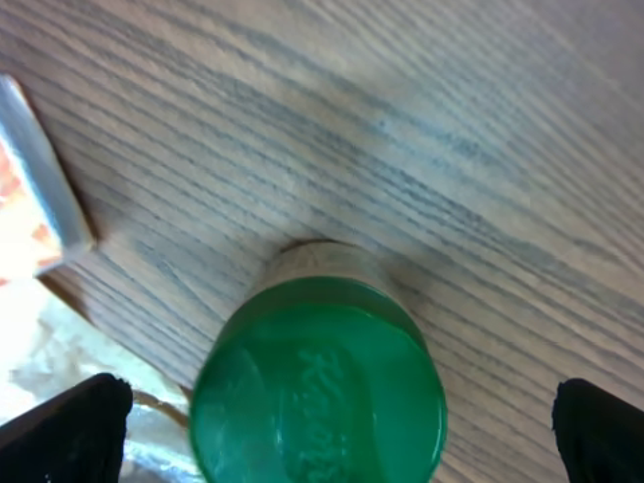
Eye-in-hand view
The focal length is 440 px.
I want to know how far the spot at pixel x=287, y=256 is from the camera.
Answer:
About 17.0cm.
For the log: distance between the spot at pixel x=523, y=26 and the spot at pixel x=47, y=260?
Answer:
It comes to 20.4cm.
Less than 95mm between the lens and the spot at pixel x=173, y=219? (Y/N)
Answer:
N
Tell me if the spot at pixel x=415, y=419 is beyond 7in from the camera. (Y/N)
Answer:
N
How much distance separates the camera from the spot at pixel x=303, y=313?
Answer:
Close to 9.9cm.
